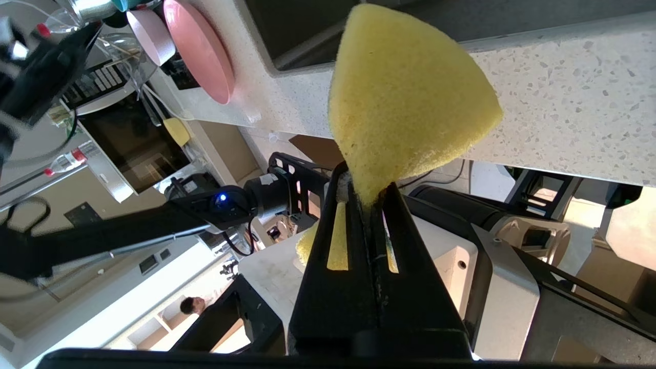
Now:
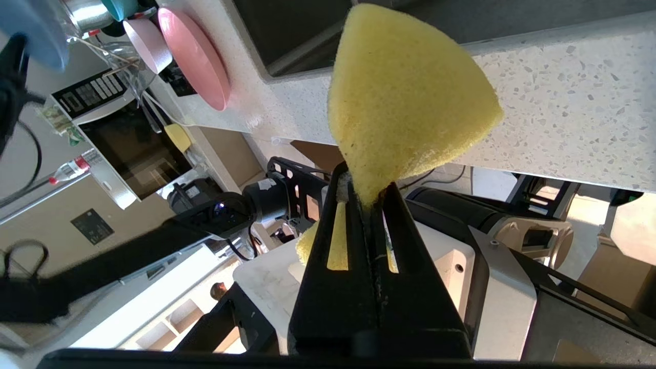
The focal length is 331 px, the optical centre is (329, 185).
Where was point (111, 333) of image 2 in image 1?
[100, 329]
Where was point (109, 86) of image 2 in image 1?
[109, 78]
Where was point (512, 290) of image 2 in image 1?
[515, 286]
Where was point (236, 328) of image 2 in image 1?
[240, 320]
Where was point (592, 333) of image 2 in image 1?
[594, 329]
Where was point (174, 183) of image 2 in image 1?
[171, 178]
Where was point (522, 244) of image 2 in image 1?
[522, 243]
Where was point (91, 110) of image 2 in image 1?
[90, 101]
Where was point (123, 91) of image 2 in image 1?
[123, 83]
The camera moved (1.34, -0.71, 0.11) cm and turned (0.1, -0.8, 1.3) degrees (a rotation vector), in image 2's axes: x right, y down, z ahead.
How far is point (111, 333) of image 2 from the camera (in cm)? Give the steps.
Same point in image 1: (100, 329)
Lens distortion: small
Corrected for the turn = (100, 329) rotated by (-0.1, 0.8, -1.3) degrees = (110, 333)
Shift in x = 110 - 111 = -1 px, too small to triangulate
Depth ~ 305.0 cm
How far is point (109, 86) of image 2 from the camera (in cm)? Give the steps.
Same point in image 1: (109, 78)
Lens distortion: small
Corrected for the turn = (109, 78) rotated by (-0.1, 0.8, -1.3) degrees = (113, 85)
Shift in x = 113 - 109 = 4 px, too small to triangulate
Depth ~ 123.8 cm
